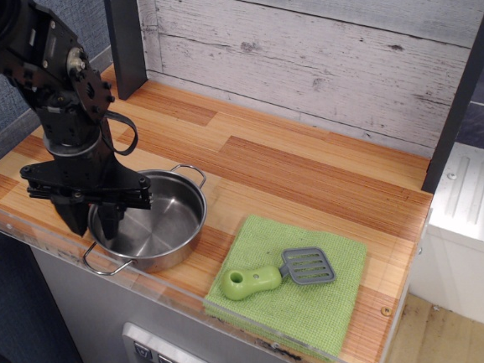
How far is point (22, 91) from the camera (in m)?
0.327
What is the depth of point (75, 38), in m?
0.311
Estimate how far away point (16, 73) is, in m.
0.286
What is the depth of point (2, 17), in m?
0.229
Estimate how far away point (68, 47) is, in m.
0.300
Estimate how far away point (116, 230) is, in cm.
42.4
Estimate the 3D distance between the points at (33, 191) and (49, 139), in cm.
7.5
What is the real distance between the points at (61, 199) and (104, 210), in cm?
3.5
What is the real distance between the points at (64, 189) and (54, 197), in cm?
1.0
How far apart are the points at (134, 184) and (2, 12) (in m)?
0.181
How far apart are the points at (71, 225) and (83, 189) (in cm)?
5.4
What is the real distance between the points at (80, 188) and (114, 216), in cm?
3.7
